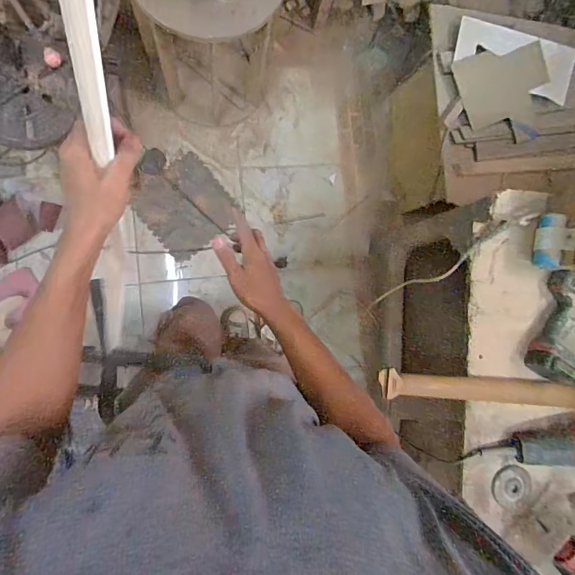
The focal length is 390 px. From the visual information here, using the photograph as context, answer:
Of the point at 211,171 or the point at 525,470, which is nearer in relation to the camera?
the point at 525,470

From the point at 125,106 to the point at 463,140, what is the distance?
3.719 feet

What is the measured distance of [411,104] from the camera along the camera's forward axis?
143.1 centimetres

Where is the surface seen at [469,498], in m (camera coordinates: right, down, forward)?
(0.366, 0.425, 0.788)

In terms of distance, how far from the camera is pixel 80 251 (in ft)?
1.356

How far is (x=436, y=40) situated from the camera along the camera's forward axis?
117.2cm

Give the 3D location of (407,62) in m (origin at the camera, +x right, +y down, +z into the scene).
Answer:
(0.445, -0.837, 1.454)

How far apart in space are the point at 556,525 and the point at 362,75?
4.574 feet

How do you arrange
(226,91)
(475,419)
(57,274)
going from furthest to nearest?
(226,91)
(475,419)
(57,274)

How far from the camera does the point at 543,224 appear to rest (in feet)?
2.579

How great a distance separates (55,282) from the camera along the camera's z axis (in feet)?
1.327

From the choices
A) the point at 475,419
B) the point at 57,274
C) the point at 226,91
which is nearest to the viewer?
the point at 57,274

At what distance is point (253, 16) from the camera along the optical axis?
3.369 ft

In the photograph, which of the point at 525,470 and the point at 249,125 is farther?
the point at 249,125

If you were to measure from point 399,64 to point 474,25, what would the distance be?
26.5cm

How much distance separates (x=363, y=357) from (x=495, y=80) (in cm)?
103.5

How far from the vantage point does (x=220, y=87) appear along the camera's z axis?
1.356 meters

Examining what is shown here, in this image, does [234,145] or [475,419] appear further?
[234,145]

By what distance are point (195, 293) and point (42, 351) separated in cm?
104.6

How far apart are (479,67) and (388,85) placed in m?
0.295

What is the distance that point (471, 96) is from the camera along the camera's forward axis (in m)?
1.360

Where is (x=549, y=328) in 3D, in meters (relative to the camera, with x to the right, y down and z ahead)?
(0.535, 0.083, 0.798)

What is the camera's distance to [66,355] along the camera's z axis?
1.368 feet
